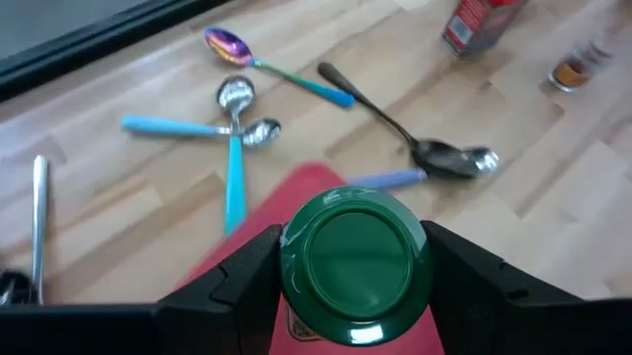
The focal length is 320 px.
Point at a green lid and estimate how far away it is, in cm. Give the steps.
Location: (356, 258)
Edges: (280, 266), (431, 266)
Size in the image = 431 - 280 = 151 px
Actual size: about 4.2 cm
Depth = focal length * actual size / size in the image = 320 * 4.2 / 151 = 8.9 cm
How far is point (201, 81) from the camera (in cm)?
34.0
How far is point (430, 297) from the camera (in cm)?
8.7
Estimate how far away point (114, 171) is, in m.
0.294
